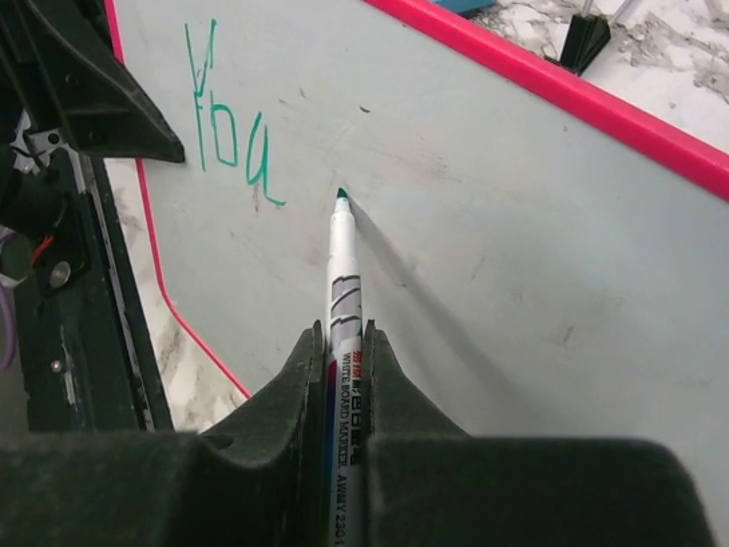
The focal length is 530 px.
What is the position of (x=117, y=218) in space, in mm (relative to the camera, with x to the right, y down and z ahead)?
(-270, -60, 572)

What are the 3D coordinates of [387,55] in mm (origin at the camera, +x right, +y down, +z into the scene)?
(6, -59, 141)

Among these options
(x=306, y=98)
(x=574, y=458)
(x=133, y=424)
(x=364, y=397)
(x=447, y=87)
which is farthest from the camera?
(x=133, y=424)

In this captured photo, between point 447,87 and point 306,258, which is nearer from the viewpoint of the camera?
point 447,87

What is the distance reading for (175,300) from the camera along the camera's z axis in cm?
36.4

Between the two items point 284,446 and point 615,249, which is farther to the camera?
point 615,249

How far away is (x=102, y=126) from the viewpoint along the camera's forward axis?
28.2 centimetres

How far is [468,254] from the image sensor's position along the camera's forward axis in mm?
149

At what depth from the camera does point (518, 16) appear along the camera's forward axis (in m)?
0.433

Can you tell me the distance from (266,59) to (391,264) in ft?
0.264

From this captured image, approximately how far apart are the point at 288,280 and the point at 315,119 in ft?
0.276

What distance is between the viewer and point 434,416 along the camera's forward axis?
0.089 m

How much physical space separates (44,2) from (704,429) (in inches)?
12.22

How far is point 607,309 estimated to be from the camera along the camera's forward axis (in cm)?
12.4

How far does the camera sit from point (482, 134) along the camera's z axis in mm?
129

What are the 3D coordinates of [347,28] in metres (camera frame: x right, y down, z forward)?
(-0.005, -0.069, 0.146)

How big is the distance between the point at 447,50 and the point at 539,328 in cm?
7.6

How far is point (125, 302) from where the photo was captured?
0.524 meters

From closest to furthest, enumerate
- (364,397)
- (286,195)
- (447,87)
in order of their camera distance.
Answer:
1. (364,397)
2. (447,87)
3. (286,195)

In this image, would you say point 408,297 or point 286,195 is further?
point 286,195

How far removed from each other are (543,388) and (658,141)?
0.254 feet

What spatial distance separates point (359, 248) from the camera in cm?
18.5

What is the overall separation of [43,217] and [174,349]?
24.9 centimetres
